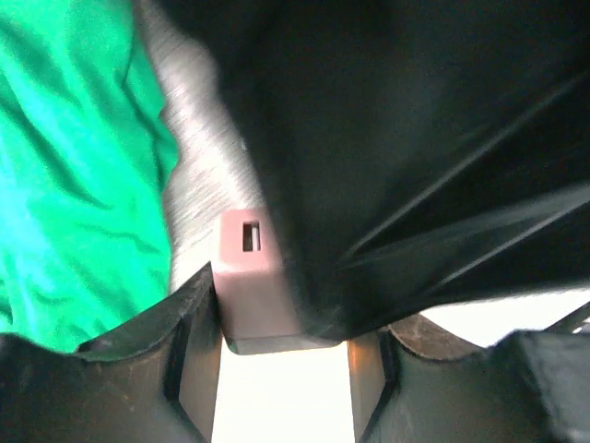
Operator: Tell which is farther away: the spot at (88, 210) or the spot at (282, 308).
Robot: spot at (88, 210)
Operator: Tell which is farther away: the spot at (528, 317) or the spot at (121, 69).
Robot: spot at (528, 317)
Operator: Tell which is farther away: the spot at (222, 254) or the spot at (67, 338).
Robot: spot at (67, 338)
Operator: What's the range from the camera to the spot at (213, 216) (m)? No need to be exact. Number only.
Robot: 0.24
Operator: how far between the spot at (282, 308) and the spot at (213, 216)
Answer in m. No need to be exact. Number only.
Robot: 0.14
